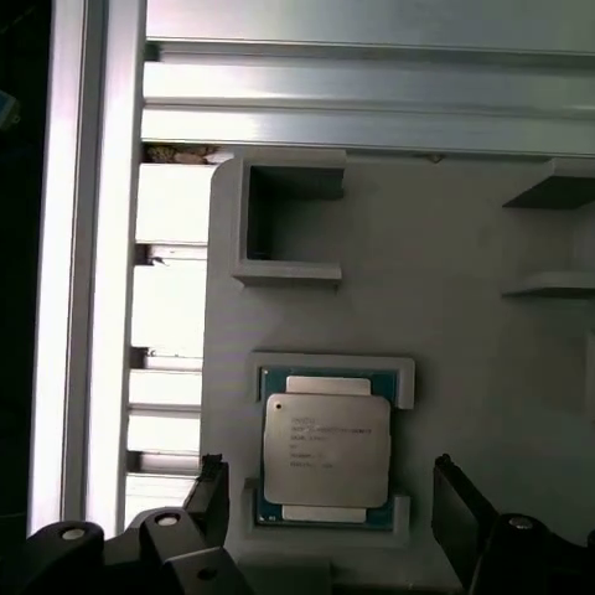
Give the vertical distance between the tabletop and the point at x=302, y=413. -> 0.6in
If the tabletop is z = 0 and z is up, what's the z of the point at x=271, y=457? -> 0.6in
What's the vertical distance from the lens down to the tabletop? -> 7.3in
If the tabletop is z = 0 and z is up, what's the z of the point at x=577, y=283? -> 1.7in
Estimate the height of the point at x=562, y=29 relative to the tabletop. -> 0.0in
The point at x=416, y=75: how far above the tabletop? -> 0.0in
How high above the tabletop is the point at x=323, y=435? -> 0.6in
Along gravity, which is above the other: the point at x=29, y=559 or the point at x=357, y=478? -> the point at x=29, y=559
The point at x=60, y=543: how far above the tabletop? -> 3.6in
